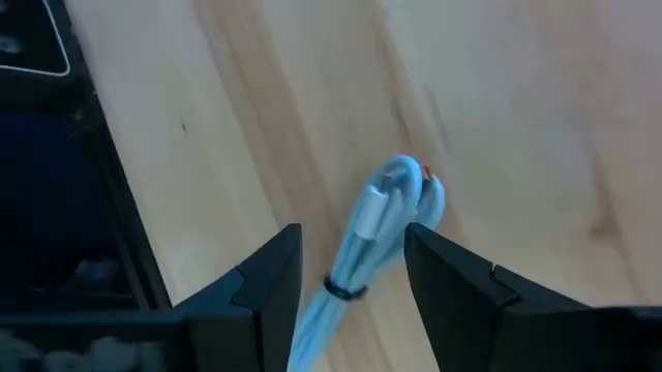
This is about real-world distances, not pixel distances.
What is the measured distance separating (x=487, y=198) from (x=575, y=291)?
4.3cm

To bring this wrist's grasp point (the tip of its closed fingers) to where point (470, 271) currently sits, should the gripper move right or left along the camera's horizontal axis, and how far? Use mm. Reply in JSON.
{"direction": "right", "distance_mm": 21}

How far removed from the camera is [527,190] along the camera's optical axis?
0.115m

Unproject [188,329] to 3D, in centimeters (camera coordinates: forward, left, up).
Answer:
(3.5, 1.5, -1.5)

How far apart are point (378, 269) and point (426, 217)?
27 millimetres

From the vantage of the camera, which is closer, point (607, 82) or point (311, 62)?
point (607, 82)

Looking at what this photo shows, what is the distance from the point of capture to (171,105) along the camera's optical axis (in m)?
0.155

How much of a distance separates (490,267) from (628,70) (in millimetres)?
82

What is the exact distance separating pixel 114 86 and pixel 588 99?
198 mm

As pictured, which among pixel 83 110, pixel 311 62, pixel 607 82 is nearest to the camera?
pixel 607 82

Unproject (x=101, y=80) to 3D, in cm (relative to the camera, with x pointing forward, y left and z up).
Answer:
(16.6, 11.3, 5.2)

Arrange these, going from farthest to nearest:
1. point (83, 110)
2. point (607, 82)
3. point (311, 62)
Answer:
point (83, 110), point (311, 62), point (607, 82)

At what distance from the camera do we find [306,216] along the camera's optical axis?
14.1 centimetres

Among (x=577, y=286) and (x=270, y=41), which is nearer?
(x=577, y=286)

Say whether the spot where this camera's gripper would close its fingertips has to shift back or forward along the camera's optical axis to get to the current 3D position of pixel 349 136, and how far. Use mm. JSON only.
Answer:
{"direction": "forward", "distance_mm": 23}

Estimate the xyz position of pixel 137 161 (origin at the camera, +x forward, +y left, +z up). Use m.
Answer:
(0.165, 0.095, 0.011)

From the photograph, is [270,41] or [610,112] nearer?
[610,112]

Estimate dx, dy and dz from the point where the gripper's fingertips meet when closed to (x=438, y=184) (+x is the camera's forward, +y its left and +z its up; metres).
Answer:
(0.011, -0.028, 0.018)

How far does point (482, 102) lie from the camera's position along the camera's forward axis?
11.6 cm

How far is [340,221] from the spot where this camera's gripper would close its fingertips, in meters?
0.029

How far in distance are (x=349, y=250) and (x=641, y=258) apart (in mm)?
96

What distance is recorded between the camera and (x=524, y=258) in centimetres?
11.8

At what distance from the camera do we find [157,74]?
0.510 feet

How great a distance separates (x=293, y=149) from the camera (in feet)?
0.458

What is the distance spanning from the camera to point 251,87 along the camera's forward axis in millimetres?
142

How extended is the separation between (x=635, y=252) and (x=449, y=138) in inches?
2.73

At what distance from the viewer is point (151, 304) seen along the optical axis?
0.175 m
